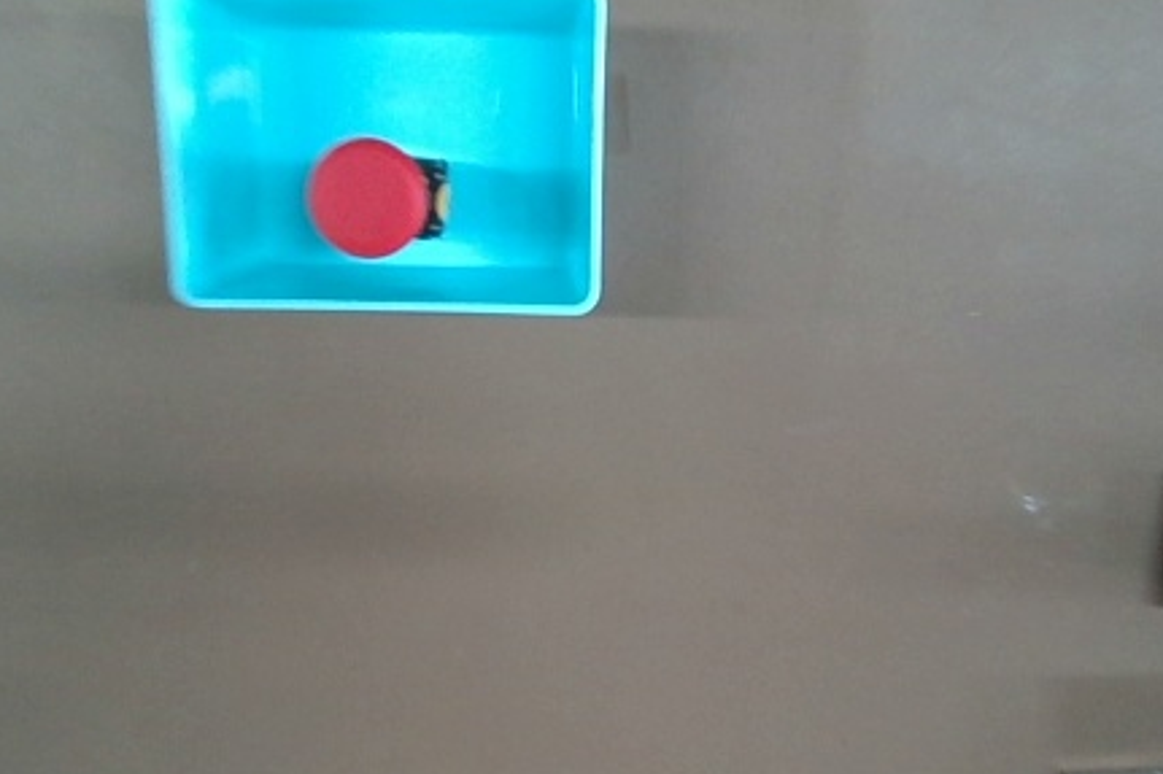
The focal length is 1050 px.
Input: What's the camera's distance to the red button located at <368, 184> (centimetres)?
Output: 34.8 centimetres
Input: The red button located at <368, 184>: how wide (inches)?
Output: 1.5 inches
